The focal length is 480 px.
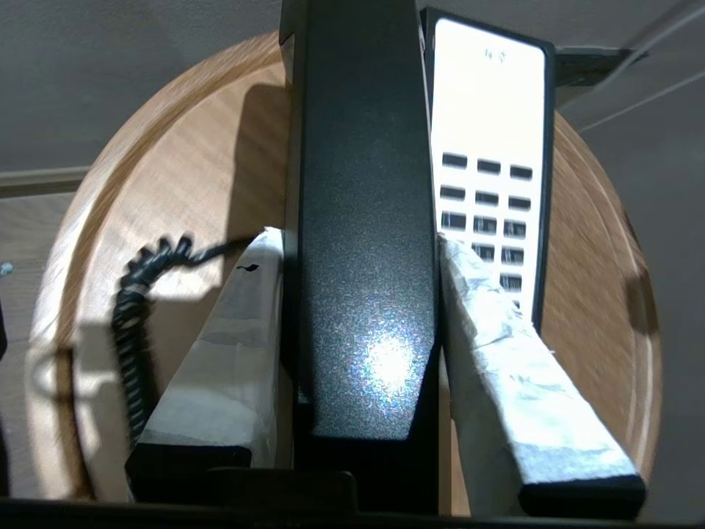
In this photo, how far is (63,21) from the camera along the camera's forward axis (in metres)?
0.354

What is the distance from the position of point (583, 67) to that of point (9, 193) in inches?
34.79

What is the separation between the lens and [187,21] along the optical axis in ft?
1.319

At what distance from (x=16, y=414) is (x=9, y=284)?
204 millimetres

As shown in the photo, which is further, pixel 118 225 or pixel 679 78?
pixel 679 78

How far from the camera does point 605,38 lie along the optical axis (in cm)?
63.6

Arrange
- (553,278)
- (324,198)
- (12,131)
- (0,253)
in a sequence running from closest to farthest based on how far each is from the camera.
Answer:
(324,198)
(553,278)
(12,131)
(0,253)

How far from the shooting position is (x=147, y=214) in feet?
0.790

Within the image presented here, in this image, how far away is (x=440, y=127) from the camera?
0.843 feet

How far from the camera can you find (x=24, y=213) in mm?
729

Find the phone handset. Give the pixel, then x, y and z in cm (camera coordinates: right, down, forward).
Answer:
(363, 220), at (0.2, -0.9, 9.7)

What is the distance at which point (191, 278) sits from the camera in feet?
0.800

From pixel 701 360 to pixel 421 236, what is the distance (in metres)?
1.067

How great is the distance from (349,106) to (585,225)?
0.948 feet

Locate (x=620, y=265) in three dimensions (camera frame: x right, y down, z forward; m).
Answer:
(0.189, 0.001, 0.354)

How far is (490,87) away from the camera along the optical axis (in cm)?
27.0

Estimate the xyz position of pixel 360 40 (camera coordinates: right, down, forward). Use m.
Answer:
(0.002, -0.052, 0.111)

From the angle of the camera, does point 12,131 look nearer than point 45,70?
No
